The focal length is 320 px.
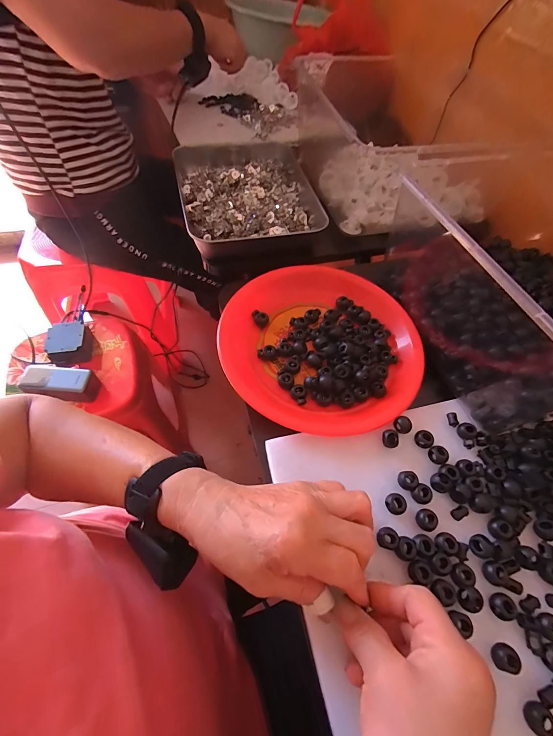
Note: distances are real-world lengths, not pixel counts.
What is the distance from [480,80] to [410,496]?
0.69m

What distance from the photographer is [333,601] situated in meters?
0.23

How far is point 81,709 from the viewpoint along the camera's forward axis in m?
0.17

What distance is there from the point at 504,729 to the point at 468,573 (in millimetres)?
90

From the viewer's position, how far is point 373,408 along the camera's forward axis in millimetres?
333

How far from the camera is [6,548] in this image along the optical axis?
0.630 feet

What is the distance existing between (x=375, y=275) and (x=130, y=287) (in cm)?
65.9

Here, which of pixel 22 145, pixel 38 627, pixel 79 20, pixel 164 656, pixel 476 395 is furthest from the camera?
pixel 22 145

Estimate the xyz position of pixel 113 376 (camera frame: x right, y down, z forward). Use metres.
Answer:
(-0.362, 0.018, 0.701)

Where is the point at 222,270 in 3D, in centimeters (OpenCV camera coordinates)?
(-7.9, -14.4, 46.4)

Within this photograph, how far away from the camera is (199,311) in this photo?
53.03 inches

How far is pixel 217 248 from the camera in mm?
423

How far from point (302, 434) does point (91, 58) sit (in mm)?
680

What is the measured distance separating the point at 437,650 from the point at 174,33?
810mm

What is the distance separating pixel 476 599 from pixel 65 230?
0.92 metres

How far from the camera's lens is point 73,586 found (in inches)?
8.10

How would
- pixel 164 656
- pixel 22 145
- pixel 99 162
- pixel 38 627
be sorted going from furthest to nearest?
1. pixel 99 162
2. pixel 22 145
3. pixel 164 656
4. pixel 38 627

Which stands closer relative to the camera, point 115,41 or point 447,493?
point 447,493

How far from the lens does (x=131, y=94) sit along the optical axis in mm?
680

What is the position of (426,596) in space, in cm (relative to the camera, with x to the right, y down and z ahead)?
(9.8, 14.9, 20.6)

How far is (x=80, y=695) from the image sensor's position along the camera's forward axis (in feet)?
0.58

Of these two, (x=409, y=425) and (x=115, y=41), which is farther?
(x=115, y=41)
